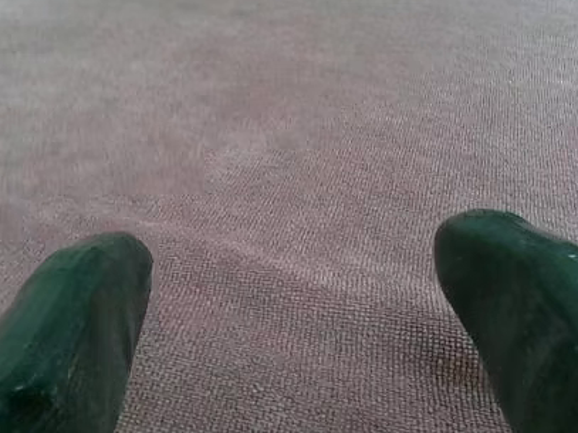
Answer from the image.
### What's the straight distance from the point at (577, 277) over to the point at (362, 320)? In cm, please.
7.7 cm

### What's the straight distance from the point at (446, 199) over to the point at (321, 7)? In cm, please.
21.2 cm

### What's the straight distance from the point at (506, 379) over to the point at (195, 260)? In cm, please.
9.5 cm

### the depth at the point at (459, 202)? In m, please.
0.194 m

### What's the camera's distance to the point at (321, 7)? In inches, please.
14.3 in

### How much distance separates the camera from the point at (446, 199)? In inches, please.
7.7 in

